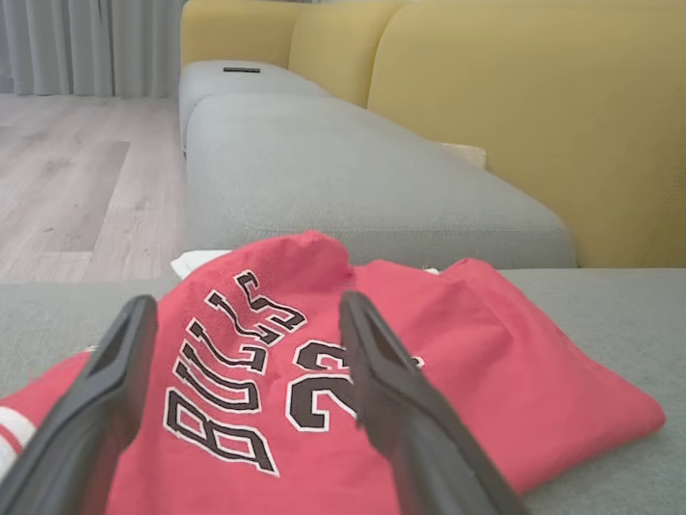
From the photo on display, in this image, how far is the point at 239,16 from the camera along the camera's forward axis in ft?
8.341

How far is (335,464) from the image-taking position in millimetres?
235

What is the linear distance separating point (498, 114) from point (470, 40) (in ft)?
0.743

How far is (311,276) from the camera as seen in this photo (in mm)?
391

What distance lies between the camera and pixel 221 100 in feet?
4.479

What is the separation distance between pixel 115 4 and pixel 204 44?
1.050 meters

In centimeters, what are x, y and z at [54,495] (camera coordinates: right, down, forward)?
(-3.6, 3.1, 5.3)

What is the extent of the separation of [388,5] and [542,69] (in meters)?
0.915

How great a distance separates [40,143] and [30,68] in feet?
4.982

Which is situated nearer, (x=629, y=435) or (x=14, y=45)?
(x=629, y=435)

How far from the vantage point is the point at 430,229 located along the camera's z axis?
70.3 cm

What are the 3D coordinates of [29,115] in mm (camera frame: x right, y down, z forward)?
(-1799, -837, 2436)

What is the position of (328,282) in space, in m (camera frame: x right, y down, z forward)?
(-0.013, 0.021, 0.401)

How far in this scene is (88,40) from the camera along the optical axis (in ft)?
9.952

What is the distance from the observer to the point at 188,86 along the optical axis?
6.234ft

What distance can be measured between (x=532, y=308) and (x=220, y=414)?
23.9 centimetres

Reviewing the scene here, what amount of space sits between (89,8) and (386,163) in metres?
3.161

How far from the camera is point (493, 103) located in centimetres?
105.6

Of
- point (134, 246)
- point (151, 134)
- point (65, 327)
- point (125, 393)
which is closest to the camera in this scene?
point (125, 393)

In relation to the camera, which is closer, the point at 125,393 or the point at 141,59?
the point at 125,393

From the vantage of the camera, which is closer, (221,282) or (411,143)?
(221,282)

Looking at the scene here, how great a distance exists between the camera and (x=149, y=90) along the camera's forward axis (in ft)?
10.926

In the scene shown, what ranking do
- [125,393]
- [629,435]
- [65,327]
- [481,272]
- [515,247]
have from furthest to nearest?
[515,247]
[481,272]
[65,327]
[629,435]
[125,393]
